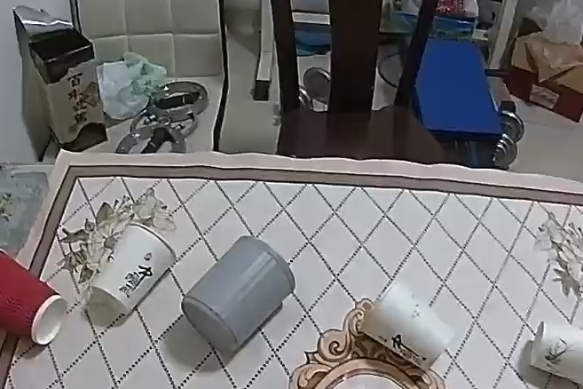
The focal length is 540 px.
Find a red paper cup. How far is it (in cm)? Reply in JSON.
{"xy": [5, 292], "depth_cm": 57.3}
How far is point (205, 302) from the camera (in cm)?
55.3
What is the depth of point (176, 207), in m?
0.74
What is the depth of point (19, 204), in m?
0.74
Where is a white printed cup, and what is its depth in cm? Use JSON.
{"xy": [572, 353], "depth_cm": 51.5}
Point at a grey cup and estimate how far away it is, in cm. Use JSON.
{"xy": [237, 296], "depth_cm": 56.1}
